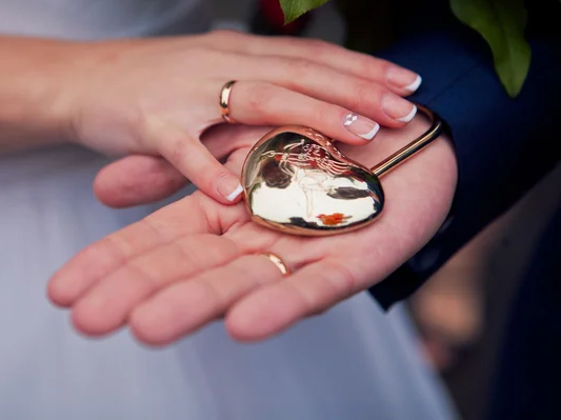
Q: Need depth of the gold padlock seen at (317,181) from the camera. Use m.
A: around 0.350 m
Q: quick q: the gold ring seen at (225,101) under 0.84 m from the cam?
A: yes
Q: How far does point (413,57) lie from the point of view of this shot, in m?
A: around 0.400 m
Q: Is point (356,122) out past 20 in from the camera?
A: no
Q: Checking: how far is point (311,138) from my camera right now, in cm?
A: around 36.3 cm
